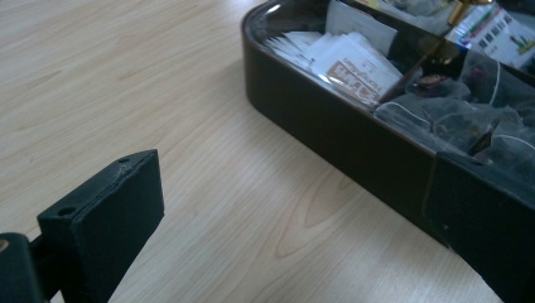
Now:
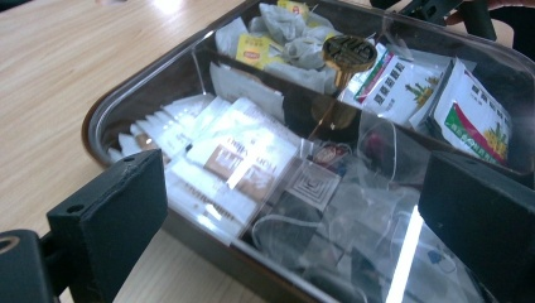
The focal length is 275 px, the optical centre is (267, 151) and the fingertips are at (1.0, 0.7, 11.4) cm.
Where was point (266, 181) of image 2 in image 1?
[373, 96]
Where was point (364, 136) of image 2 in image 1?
[467, 69]
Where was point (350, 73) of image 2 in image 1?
[472, 5]
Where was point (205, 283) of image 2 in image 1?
[313, 166]
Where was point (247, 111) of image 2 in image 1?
[360, 42]
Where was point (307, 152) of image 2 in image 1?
[411, 77]
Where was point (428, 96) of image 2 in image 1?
[529, 48]
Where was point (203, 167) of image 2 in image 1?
[325, 75]
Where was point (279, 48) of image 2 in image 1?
out of view
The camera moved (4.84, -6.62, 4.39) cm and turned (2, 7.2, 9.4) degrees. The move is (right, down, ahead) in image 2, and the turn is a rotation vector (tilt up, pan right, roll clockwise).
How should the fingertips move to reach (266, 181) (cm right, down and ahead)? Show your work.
In image 1: (373, 96)
Lens distortion: small
Corrected for the turn = (373, 96) rotated by (-2, -7.2, -9.4) degrees = (325, 95)
Shift in y = 95 - 181 = -86 px
Pixels from centre = 95 - 151 = -56 px
Depth = (focal length · move down - pixels from centre · move ahead) / shift = (275 · (-6.62) - (-56) · 4.39) / (-86) = (-1820.5 - (-245.84)) / (-86) = -1574.66 / (-86) = 18.3 cm
Right of the camera = (x - centre x) · depth / focal length = (266 - 267) · 18.3 / 275 = -0.1 cm
Down from the camera = (y - centre y) · depth / focal length = (181 - 151) · 18.3 / 275 = 2.0 cm
Offset = (right, down, depth) - fingertips = (-0.1, 2.0, 18.3) - (1.0, 0.7, 11.4) = (-1.1, 1.3, 6.9) cm
Would the fingertips close on that exact spot? no
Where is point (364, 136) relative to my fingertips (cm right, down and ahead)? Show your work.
In image 1: (467, 69)
Lens distortion: small
Corrected for the turn = (467, 69) rotated by (-2, -7.2, -9.4) degrees = (403, 59)
Shift in y = 59 - 136 = -77 px
Pixels from centre = 59 - 151 = -92 px
Depth = (focal length · move down - pixels from centre · move ahead) / shift = (275 · (-6.62) - (-92) · 4.39) / (-77) = (-1820.5 - (-403.88)) / (-77) = -1416.62 / (-77) = 18.4 cm
Right of the camera = (x - centre x) · depth / focal length = (364 - 267) · 18.4 / 275 = 6.5 cm
Down from the camera = (y - centre y) · depth / focal length = (136 - 151) · 18.4 / 275 = -1.0 cm
Offset = (right, down, depth) - fingertips = (6.5, -1.0, 18.4) - (1.0, 0.7, 11.4) = (5.5, -1.7, 7.0) cm
Would the fingertips close on that exact spot? no
